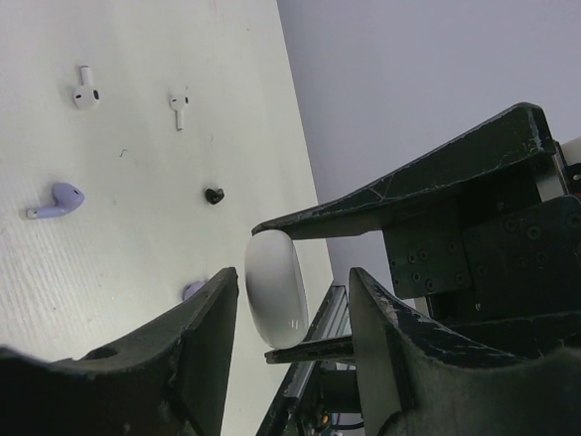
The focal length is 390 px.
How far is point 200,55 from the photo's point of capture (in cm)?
41.0

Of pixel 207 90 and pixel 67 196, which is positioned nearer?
pixel 67 196

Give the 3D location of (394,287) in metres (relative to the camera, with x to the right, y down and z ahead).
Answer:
(0.056, 0.037, 0.205)

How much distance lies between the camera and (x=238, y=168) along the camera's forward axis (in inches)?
18.10

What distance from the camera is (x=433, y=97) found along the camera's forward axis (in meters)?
0.728

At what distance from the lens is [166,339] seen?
8.1 centimetres

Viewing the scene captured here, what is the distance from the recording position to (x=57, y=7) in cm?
24.7

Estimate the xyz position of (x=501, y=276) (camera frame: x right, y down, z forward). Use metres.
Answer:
(0.086, 0.024, 0.155)

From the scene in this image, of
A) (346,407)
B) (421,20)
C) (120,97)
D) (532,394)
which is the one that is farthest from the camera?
(421,20)

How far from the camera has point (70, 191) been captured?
22.5 centimetres

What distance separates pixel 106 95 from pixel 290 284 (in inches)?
8.44

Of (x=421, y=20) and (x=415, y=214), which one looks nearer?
(x=415, y=214)

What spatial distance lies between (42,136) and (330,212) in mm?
175

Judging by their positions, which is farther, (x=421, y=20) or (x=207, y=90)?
(x=421, y=20)

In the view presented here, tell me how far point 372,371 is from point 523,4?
77.9 centimetres

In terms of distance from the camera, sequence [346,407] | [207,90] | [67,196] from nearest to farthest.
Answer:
[67,196] < [207,90] < [346,407]

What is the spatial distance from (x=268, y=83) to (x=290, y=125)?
0.315 feet

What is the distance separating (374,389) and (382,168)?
2.370ft

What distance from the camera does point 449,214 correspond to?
17.6 centimetres

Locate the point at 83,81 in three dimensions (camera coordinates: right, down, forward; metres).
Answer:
(-0.135, -0.089, 0.256)

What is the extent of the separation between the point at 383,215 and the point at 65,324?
0.186 metres

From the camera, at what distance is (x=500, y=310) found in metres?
0.155

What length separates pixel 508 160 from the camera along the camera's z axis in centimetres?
13.9
